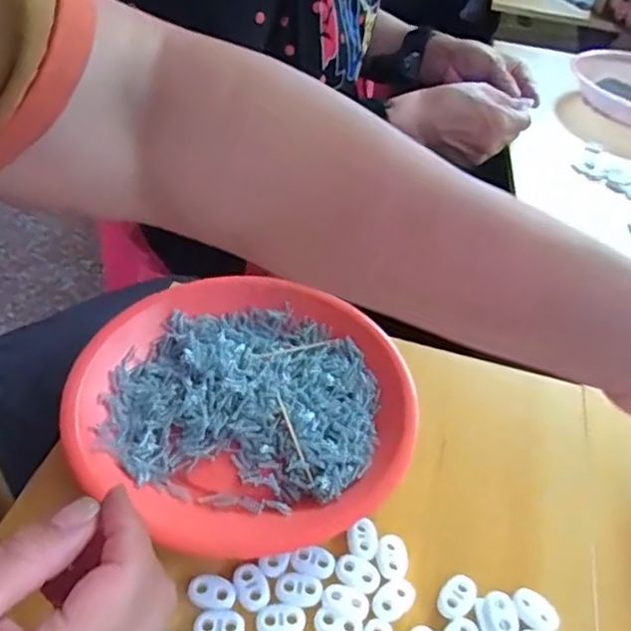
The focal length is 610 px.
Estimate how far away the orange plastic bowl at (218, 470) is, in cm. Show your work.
Edges: (58, 417), (417, 417)
Actual size ≈ 20.9 cm
Size in pixels = 417 - 58 = 359 px
Depth = focal length · actual size / size in pixels = 610 · 20.9 / 359 = 35.5 cm
